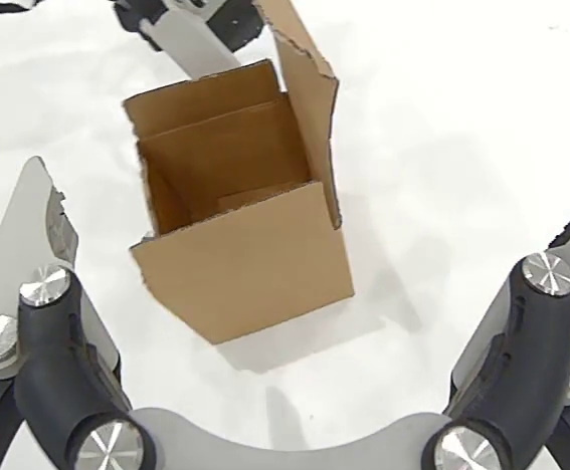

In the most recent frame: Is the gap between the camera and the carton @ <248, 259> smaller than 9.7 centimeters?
No
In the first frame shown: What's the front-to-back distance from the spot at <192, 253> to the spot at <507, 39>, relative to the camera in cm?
Roughly 11.7 centimeters.
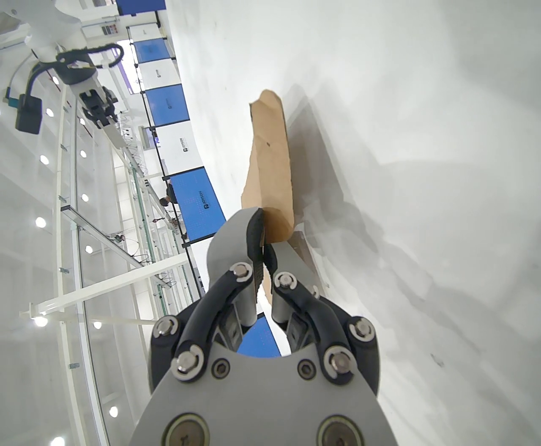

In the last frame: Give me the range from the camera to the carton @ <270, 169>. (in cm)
The camera is 11.5 centimeters from the carton @ <270, 169>.
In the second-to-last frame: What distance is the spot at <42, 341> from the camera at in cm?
I'd say 8.3 centimeters.
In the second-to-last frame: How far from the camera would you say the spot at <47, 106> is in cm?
Approximately 38.7 centimeters.
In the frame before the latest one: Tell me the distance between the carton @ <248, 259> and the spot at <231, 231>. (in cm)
They're about 2.1 centimeters apart.
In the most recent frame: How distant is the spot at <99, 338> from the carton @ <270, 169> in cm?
Looks like 557.4 centimeters.
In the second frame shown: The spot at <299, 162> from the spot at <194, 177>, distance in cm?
Around 375.6 centimeters.
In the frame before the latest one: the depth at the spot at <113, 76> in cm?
Roughly 38.5 centimeters from the viewpoint.
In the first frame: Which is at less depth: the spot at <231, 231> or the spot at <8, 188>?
the spot at <231, 231>
